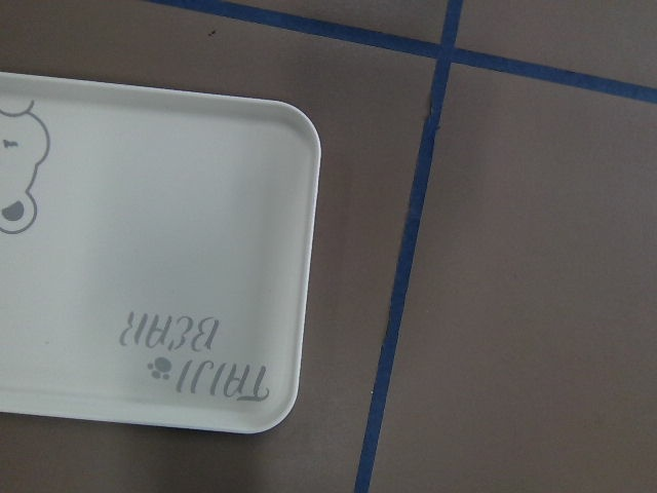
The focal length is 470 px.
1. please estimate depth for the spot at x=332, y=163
roughly 32.6 centimetres
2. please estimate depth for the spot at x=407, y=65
roughly 32.7 centimetres
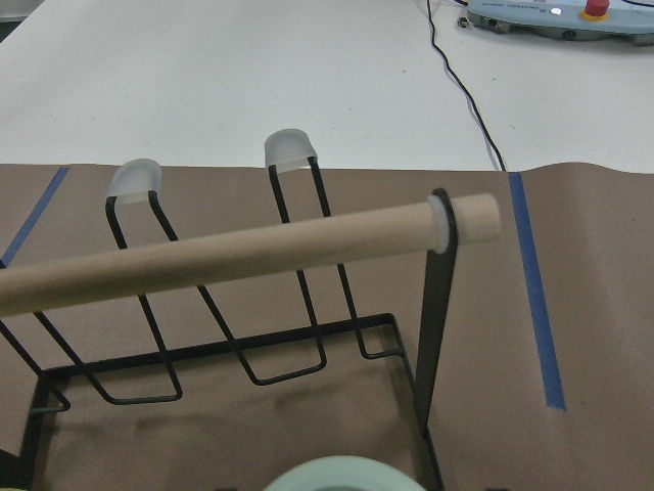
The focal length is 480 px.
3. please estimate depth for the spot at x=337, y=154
roughly 58.5 centimetres
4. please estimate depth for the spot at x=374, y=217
roughly 13.5 centimetres
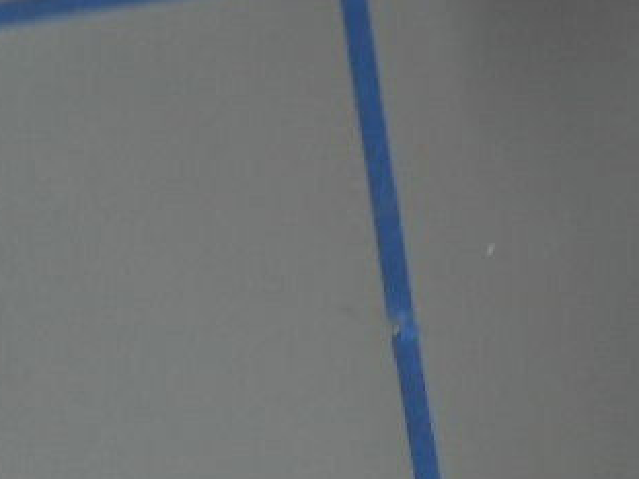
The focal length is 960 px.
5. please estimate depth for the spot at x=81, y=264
roughly 37.7 centimetres
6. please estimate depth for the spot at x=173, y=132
roughly 37.6 centimetres
